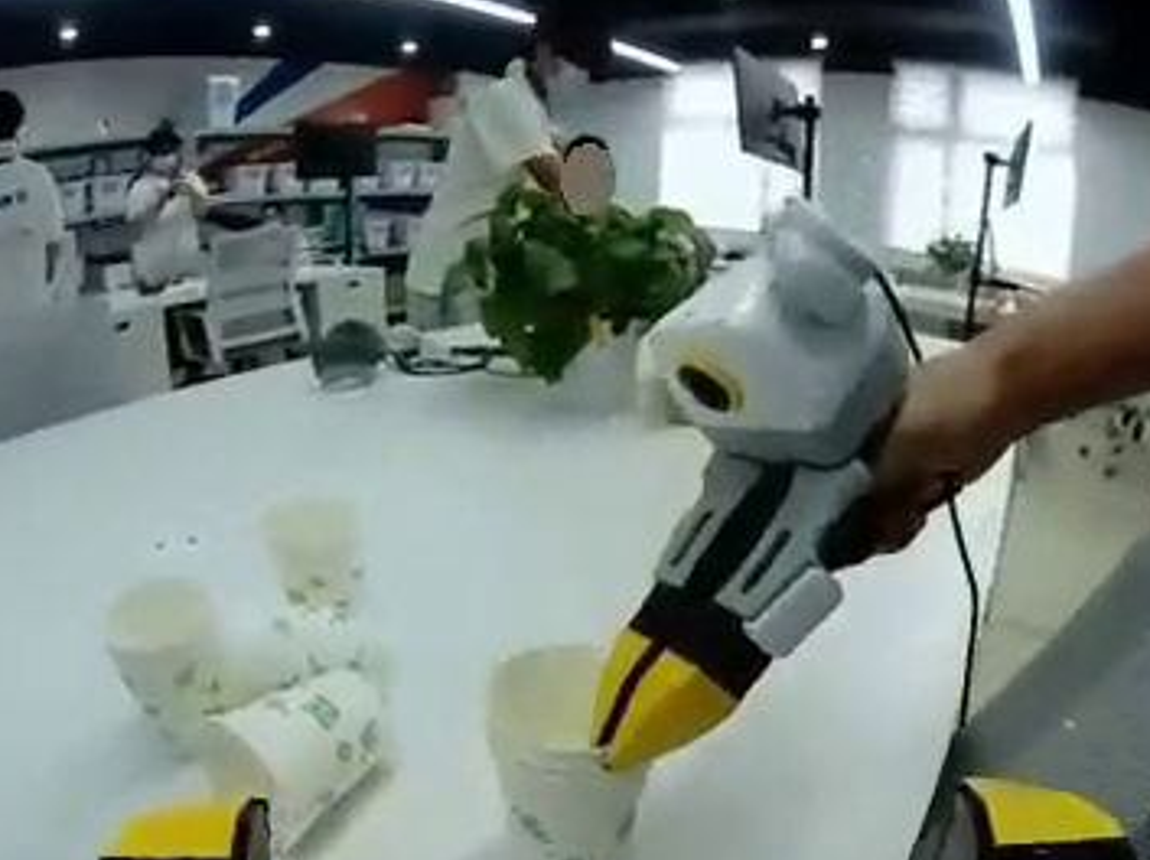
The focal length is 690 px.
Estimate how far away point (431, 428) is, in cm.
87.6
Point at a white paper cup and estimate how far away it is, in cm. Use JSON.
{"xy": [311, 535], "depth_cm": 41.5}
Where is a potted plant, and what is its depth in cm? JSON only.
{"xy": [571, 285], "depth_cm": 82.0}
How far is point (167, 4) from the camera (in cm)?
352.2
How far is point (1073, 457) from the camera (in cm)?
344.8
